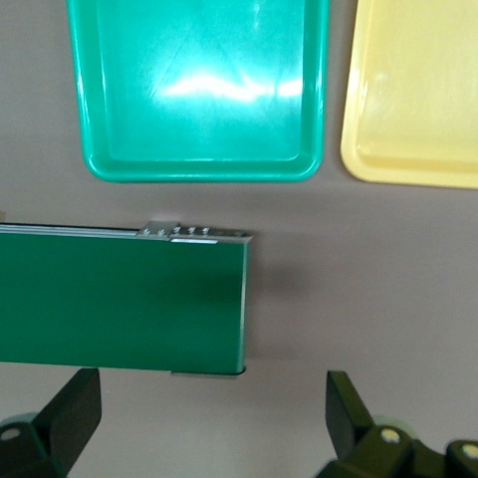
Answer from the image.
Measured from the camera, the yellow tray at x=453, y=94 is 400 millimeters away.
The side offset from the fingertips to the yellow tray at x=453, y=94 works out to 234 millimeters to the right.
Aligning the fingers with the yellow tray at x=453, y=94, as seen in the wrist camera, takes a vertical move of 184 millimeters up.
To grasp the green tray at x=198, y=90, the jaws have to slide left.
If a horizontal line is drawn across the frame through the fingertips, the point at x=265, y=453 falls below it.
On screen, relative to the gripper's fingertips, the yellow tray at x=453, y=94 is higher.
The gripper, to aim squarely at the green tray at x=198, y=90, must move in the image up.
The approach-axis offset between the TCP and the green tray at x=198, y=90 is 268 millimeters.
